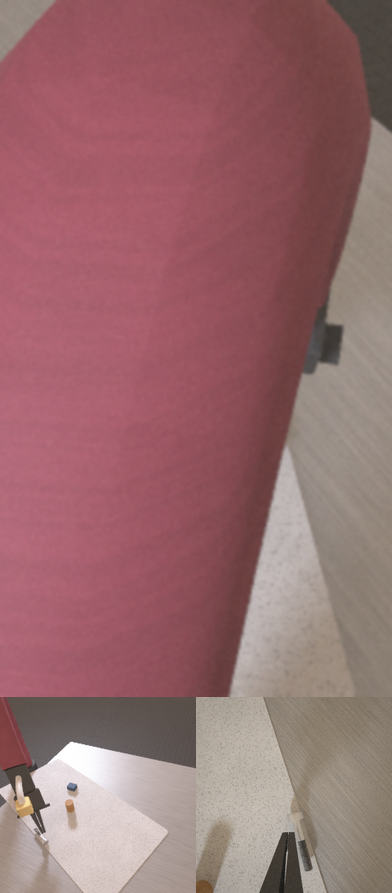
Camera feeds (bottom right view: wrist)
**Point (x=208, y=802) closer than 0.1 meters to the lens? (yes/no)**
no

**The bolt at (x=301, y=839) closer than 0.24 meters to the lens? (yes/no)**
yes

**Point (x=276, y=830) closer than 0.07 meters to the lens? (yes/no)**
no

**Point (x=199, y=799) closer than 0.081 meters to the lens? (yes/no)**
no

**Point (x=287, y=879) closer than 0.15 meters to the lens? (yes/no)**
yes

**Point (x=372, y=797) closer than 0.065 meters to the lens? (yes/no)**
no

